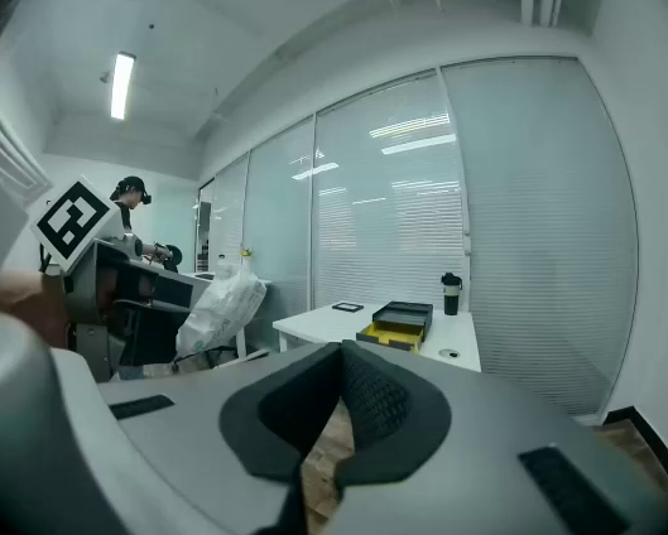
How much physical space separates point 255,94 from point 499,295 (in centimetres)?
356.6

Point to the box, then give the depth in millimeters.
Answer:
(397, 321), 677 millimeters

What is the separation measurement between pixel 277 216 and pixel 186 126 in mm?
3081

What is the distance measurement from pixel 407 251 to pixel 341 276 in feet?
1.602

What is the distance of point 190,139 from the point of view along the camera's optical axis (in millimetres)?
2777

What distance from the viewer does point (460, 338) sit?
59.1 centimetres

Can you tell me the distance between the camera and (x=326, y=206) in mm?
1380

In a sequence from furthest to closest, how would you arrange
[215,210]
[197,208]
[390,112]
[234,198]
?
[197,208] > [215,210] > [234,198] > [390,112]

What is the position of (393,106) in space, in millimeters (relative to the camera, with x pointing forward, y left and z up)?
(1018, -405, 1119)

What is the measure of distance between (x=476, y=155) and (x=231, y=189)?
265.9 centimetres

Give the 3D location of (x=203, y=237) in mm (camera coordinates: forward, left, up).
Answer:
(3158, 2417, 499)

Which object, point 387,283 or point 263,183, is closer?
point 387,283

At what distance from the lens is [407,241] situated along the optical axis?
41.64 inches

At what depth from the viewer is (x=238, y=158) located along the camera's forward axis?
217.2 cm

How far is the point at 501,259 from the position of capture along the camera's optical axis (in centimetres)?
76.4

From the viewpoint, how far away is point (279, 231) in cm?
168.2

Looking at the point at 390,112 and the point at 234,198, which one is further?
the point at 234,198

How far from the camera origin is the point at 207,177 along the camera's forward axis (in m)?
2.824
